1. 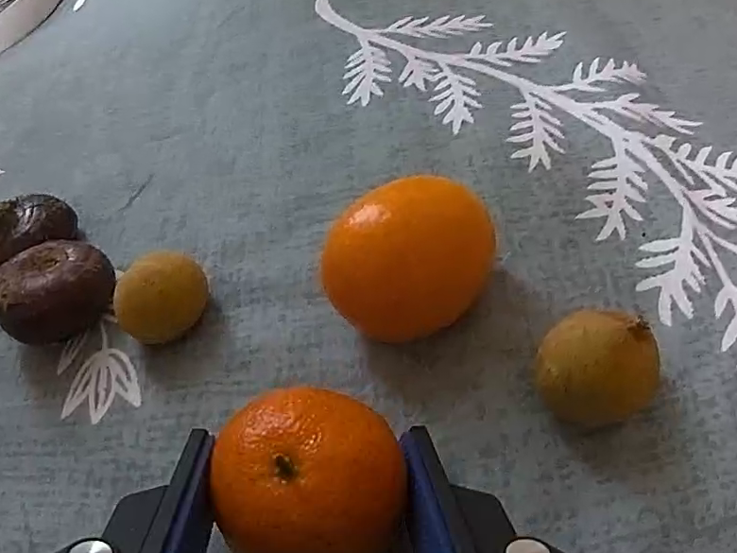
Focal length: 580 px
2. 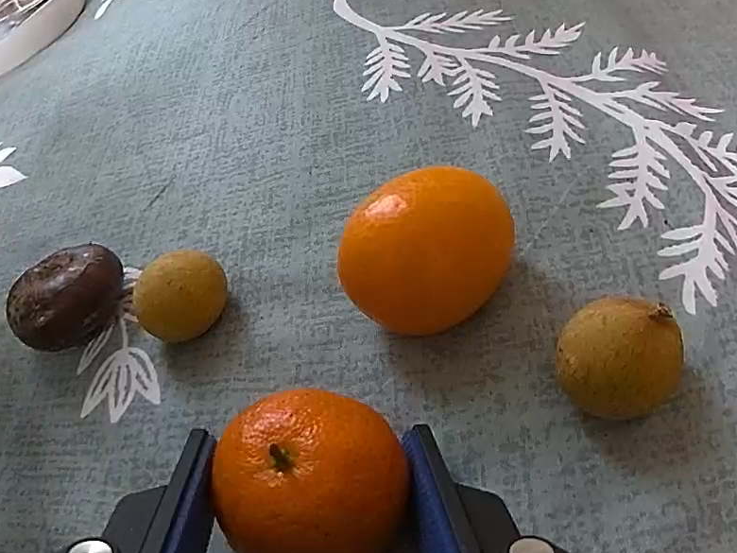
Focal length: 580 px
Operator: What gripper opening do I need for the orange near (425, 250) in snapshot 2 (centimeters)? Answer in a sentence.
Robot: From the image, the width of the orange near (425, 250) in snapshot 2 is estimated at 4.4 centimeters.
